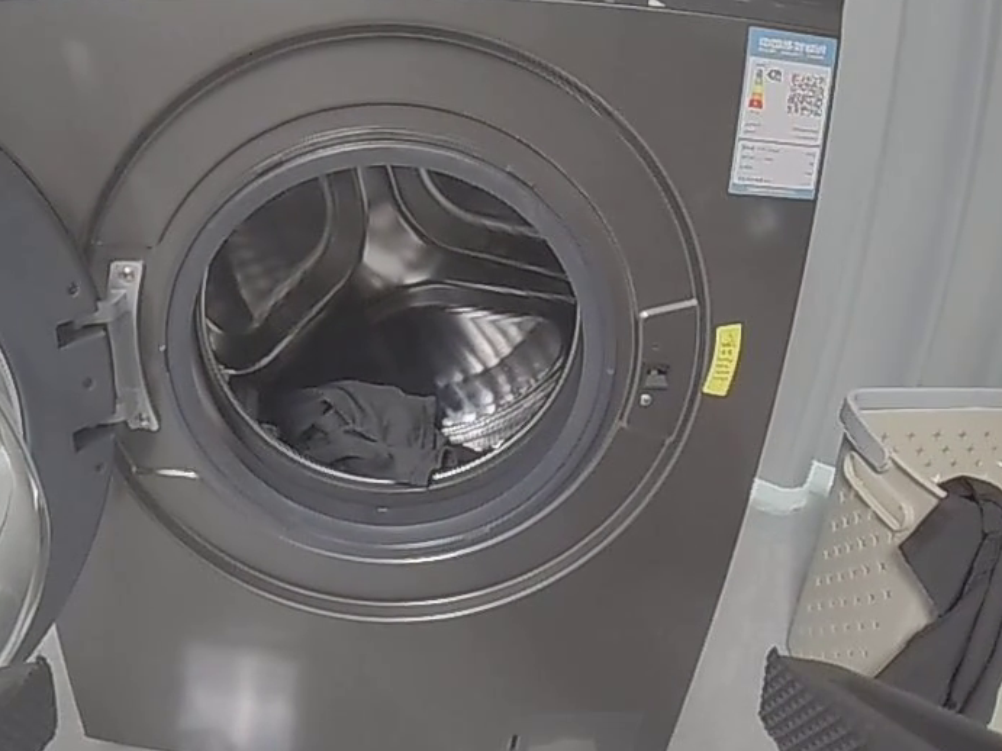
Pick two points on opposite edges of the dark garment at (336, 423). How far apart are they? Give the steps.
Actual span: about 18.2 cm
Edge pixels: (268, 411), (442, 444)
Span in pixels = sqrt((442 - 268)^2 + (444 - 411)^2) = 177 px
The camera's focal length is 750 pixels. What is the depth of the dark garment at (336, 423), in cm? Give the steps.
Depth = focal length * actual span / span in pixels = 750 * 18.2 / 177 = 77.1 cm
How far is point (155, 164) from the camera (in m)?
0.500
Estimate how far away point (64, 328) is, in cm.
47.3
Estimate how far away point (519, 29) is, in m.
0.454
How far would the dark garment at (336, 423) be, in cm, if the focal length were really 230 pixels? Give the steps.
Depth = focal length * actual span / span in pixels = 230 * 18.2 / 177 = 23.6 cm
